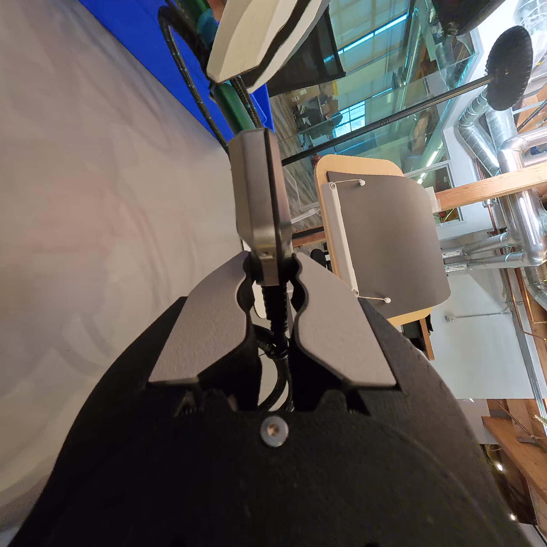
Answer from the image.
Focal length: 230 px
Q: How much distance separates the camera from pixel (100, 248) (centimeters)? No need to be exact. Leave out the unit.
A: 19
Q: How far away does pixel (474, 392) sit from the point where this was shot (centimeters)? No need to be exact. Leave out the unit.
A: 382
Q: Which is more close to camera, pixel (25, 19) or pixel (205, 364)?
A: pixel (205, 364)
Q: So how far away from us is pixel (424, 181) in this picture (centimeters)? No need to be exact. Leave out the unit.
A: 428
